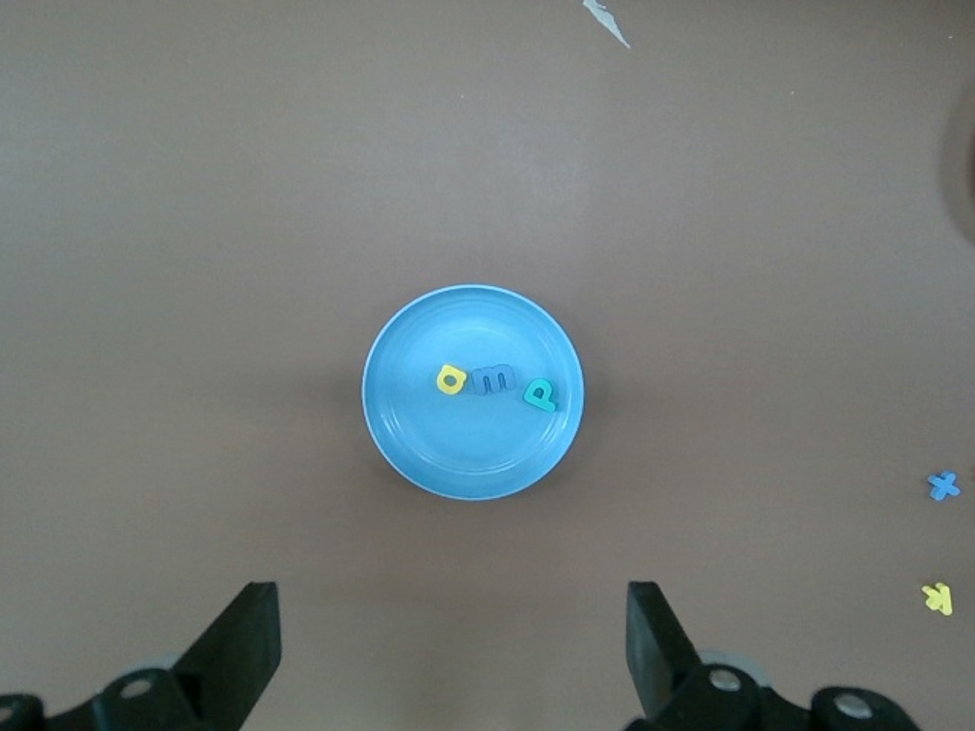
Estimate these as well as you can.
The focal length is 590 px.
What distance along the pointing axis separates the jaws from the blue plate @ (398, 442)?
About 378 millimeters
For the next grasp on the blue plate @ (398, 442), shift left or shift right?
Left
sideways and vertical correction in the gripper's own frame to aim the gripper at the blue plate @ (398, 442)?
Left by 77 millimeters, down by 36 millimeters
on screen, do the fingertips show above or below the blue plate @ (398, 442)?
Below
